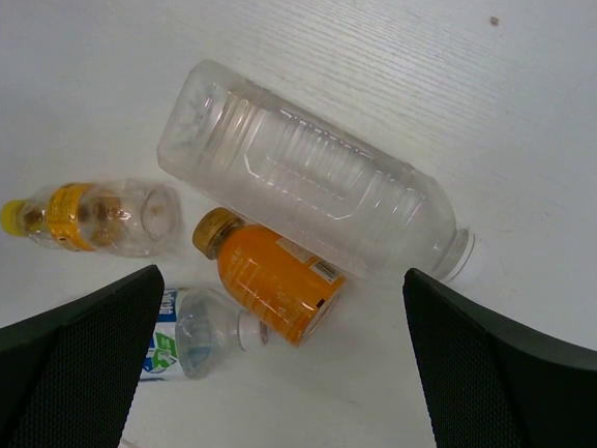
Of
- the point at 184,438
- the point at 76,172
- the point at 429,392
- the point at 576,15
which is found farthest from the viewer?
the point at 184,438

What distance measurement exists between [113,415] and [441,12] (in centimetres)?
31.6

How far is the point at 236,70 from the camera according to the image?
32.2cm

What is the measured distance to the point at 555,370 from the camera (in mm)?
60

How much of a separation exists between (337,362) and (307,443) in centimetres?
8.9

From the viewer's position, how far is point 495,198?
1.018 ft

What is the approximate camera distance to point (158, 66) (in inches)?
13.01

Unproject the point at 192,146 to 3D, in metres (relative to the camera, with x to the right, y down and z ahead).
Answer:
(-0.087, -0.064, 0.335)

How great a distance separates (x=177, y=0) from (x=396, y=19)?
0.17 meters

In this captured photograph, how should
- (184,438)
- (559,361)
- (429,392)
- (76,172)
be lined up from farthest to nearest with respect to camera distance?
(184,438) → (76,172) → (429,392) → (559,361)

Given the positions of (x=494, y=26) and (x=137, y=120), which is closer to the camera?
(x=494, y=26)

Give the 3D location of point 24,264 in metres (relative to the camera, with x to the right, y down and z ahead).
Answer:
(-0.262, 0.039, 0.384)

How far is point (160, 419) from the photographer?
1.285 ft

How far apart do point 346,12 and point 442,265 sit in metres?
0.20

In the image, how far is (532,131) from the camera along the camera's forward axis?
298 mm

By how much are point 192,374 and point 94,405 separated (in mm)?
229

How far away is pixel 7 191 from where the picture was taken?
0.37 metres

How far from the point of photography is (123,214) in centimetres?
31.1

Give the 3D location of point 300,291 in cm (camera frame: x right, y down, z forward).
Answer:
(0.1, 4.6, 27.6)

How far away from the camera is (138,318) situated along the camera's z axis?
5.03 inches

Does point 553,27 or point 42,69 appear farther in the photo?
point 42,69

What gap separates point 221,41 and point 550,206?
0.28m
